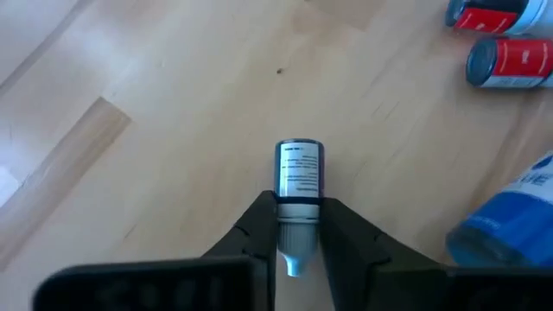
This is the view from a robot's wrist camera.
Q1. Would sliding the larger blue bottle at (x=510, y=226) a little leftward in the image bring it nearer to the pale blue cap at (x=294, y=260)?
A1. yes

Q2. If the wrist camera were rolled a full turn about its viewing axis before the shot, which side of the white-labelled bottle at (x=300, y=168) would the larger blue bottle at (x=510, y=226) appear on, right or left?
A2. right

